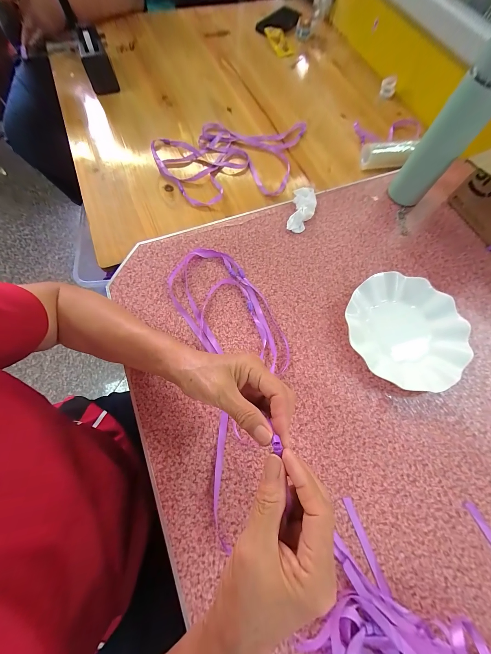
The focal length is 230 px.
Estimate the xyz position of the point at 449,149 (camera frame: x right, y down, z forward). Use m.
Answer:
(0.324, -0.282, 0.373)

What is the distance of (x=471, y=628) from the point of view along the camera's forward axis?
25.2cm

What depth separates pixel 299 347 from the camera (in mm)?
364

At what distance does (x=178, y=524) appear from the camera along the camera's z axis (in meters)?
0.28

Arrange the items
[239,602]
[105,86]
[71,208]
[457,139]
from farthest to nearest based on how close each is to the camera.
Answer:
[71,208], [105,86], [457,139], [239,602]

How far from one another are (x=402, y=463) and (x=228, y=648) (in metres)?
0.28

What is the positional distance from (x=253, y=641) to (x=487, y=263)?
0.60m

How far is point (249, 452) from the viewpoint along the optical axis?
312 millimetres

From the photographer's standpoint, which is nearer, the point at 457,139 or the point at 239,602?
the point at 239,602

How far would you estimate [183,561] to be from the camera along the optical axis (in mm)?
268

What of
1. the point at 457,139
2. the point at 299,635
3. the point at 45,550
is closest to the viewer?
the point at 45,550

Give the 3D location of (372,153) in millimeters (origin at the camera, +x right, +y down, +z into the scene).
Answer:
(267, -364, 493)

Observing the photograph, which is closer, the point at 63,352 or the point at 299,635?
the point at 299,635

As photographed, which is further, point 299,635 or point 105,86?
point 105,86

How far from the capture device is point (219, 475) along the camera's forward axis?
30.1 centimetres

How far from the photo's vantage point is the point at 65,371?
1020 millimetres

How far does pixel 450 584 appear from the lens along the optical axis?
27.4 cm

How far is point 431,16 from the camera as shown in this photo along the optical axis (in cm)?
75.0

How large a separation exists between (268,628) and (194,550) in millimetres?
160

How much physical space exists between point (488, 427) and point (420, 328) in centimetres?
16.1

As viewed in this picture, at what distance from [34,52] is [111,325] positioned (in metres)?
0.95

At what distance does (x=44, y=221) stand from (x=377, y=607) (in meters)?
1.84

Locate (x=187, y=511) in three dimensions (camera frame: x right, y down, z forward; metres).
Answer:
(-0.071, 0.224, 0.285)
